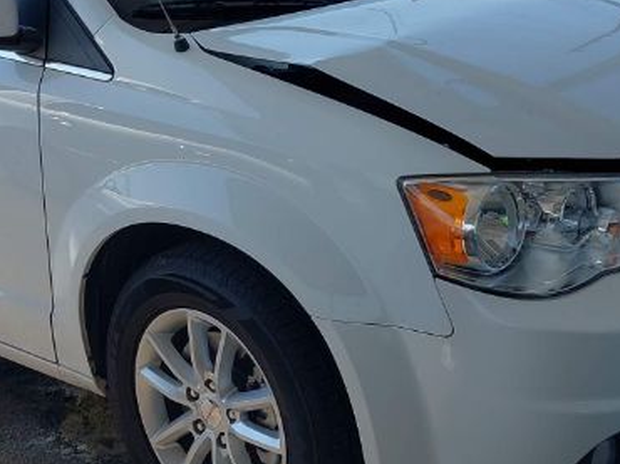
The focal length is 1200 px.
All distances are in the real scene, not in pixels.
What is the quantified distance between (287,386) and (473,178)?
617 mm

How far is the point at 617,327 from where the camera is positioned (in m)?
2.37

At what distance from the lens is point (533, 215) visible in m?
2.45

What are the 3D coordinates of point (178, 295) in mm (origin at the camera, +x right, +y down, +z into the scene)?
(-307, 148, 2789)

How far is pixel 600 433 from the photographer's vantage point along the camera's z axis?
2.42 metres

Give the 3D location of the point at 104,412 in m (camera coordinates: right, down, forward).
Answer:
(-0.66, 0.58, 3.86)

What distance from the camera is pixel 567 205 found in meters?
2.46

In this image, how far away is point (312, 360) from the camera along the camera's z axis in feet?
8.53

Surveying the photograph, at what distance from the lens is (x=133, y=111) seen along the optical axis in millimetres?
2821

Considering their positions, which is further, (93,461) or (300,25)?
(93,461)

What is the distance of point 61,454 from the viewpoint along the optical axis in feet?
11.8

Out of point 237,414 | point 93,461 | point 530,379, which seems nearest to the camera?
point 530,379

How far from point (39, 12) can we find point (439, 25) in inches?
40.2

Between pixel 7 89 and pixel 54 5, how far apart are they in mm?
265

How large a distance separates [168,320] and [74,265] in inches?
12.5

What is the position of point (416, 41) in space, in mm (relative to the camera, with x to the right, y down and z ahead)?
(248, -448, 2794)

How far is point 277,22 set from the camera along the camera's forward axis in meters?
2.97

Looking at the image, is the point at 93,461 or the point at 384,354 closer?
the point at 384,354

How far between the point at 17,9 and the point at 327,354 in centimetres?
123

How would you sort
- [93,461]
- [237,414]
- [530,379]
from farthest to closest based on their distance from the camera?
[93,461]
[237,414]
[530,379]

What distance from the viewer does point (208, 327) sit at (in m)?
2.84

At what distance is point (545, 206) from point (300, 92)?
0.57 m
